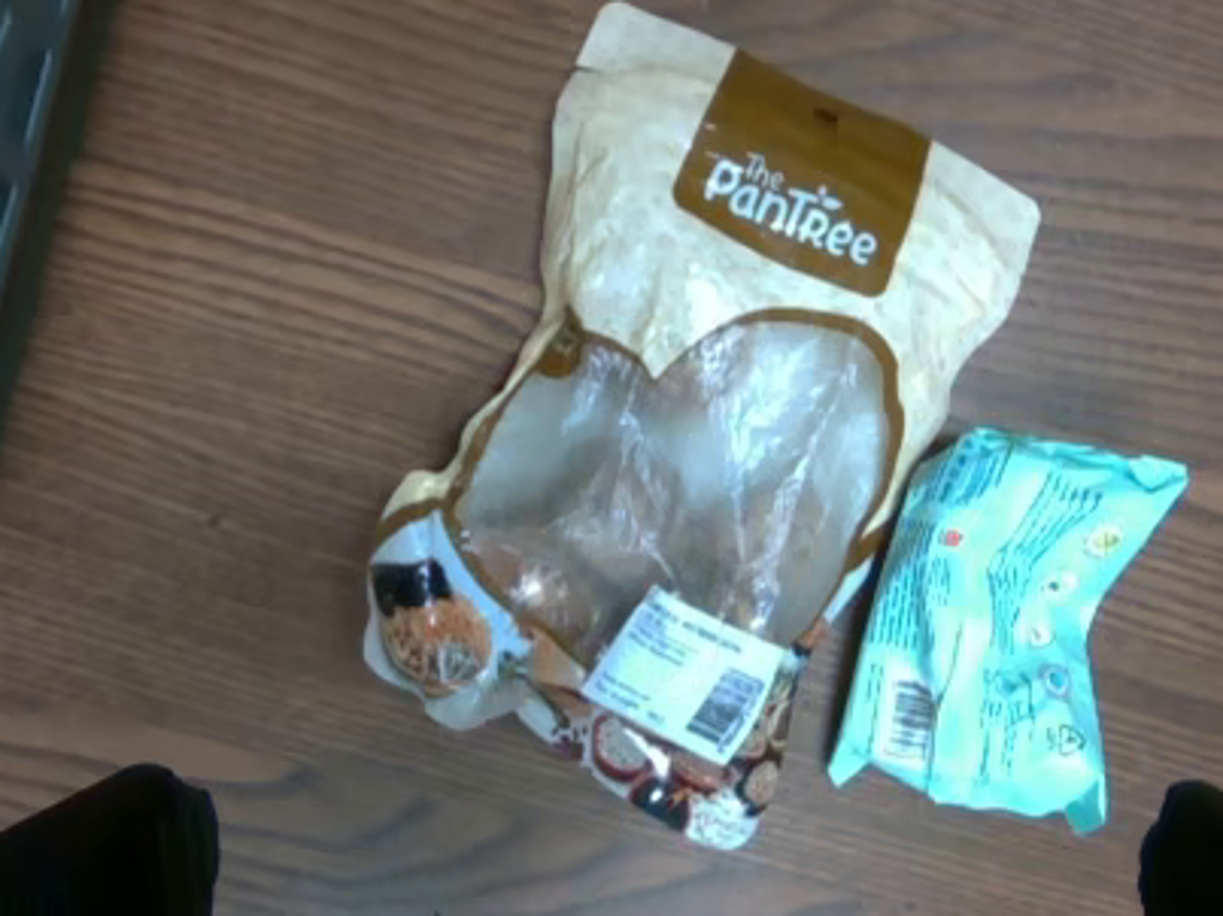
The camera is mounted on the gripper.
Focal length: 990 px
<question>How wide must the gripper open to fit around the beige Pantree snack bag?</question>
<answer>120 mm</answer>
<question>How long would the beige Pantree snack bag be if I held it up to a ruler?</question>
<answer>212 mm</answer>
<question>Tell me how far into the scene the beige Pantree snack bag sits, measured from the camera.</question>
<answer>276 mm</answer>
